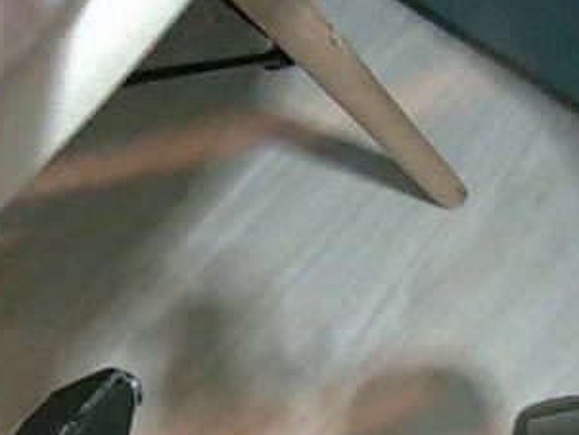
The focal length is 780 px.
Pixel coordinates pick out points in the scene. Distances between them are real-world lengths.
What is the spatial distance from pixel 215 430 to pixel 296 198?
191 mm

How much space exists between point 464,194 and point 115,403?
0.510m

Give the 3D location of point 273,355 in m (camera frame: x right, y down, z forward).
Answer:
(-0.011, 0.099, 0.553)

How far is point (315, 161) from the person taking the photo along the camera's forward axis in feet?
2.069

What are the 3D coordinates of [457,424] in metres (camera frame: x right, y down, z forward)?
(0.111, 0.137, 0.503)

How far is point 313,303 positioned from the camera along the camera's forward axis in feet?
1.871

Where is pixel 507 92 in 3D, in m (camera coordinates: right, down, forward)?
(0.170, -0.096, 0.618)

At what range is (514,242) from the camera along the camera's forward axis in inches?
22.17

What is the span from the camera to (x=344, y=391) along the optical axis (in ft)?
1.740

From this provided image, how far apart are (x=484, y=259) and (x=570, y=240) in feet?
0.206

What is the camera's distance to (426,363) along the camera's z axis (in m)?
0.530

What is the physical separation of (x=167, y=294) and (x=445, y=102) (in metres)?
0.265

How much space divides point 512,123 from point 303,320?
8.74 inches

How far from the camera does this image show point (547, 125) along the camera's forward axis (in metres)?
0.597

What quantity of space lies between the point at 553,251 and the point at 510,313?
0.056 metres

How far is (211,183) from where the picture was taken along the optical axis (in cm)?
64.3

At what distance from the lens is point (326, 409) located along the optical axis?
52.6 cm

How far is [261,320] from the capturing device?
0.569 m
